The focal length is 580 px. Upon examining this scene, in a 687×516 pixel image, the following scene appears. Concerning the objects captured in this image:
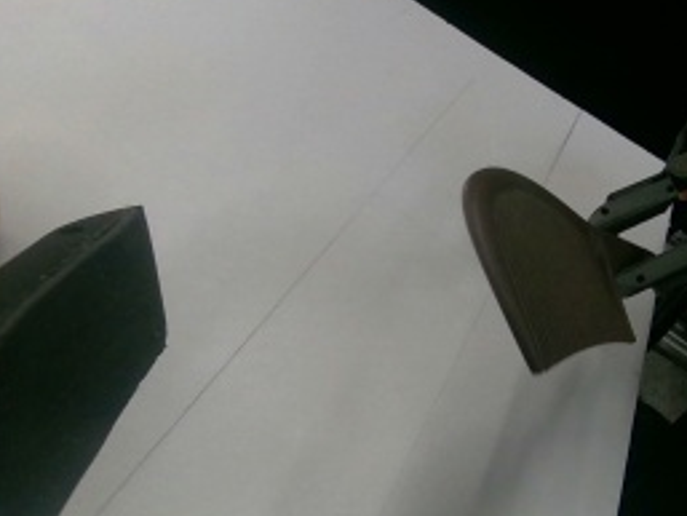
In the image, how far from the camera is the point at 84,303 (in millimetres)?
72

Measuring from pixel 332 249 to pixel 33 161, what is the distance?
150mm

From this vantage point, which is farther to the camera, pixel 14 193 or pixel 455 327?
pixel 455 327

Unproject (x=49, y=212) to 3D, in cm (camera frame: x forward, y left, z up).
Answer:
(28.5, 13.4, 2.0)

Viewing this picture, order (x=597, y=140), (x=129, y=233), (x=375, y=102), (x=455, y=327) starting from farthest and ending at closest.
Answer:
(x=597, y=140), (x=375, y=102), (x=455, y=327), (x=129, y=233)

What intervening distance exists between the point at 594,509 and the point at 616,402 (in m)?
0.071

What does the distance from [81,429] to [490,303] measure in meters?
0.288

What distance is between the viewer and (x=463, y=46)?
0.509 meters

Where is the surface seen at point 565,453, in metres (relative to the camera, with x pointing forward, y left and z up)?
(0.288, -0.116, -0.102)

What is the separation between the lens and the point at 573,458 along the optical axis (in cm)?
28.7

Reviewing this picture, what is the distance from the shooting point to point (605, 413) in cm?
31.2

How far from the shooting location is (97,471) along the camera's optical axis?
22.4 centimetres

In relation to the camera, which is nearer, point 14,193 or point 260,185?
point 14,193

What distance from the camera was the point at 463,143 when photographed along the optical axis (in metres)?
0.423

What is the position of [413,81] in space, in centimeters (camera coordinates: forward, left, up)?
(45.0, -5.5, 13.6)

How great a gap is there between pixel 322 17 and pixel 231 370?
12.18 inches

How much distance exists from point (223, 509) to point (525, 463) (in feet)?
0.478

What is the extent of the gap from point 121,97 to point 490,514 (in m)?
0.294

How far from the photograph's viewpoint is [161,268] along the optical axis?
28.5 centimetres

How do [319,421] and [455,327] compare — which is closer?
[319,421]

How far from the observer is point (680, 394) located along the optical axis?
3.721 feet

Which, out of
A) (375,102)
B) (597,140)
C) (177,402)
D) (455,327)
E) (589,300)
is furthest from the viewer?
(597,140)

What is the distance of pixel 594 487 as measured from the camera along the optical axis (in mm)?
279
